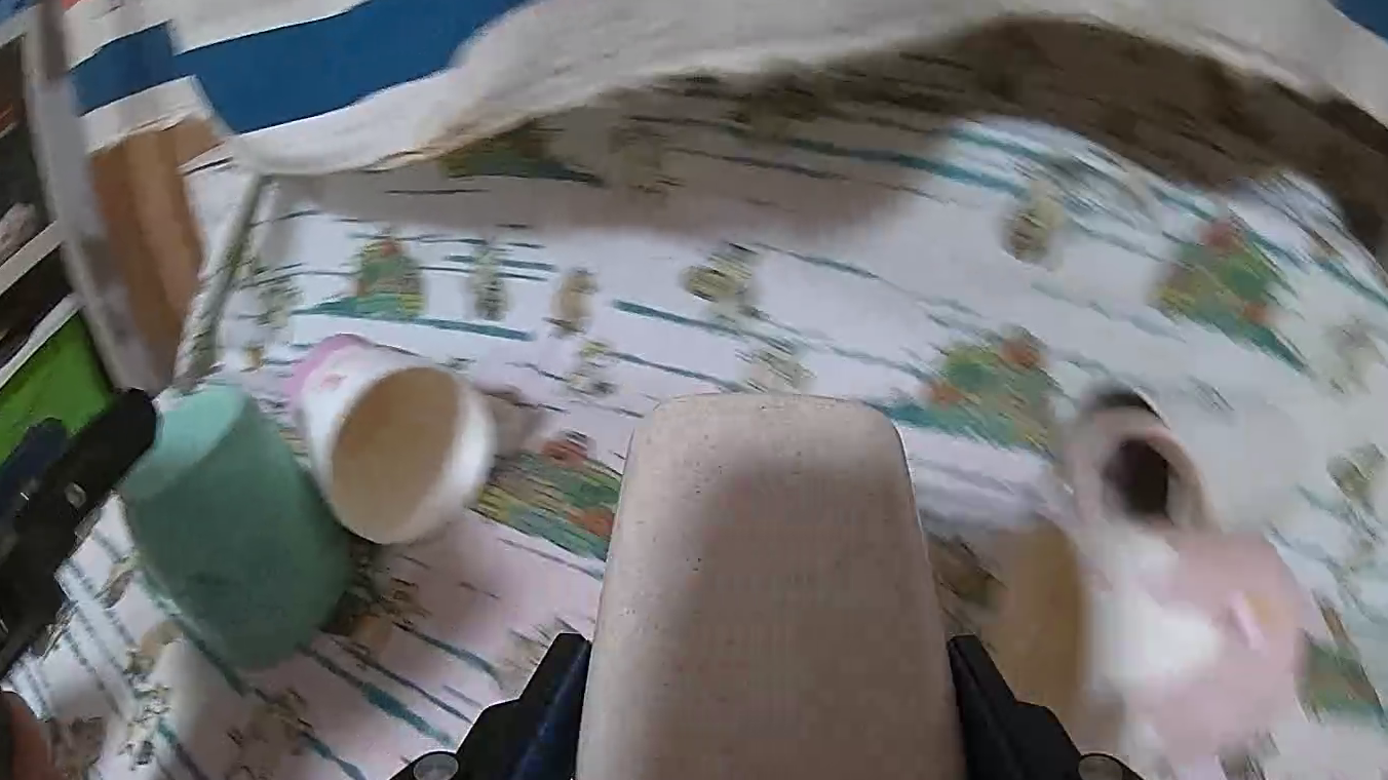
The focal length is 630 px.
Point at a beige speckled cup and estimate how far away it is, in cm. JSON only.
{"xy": [768, 661], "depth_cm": 9.2}
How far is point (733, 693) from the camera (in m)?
0.09
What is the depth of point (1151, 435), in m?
0.19
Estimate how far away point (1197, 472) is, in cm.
18.4
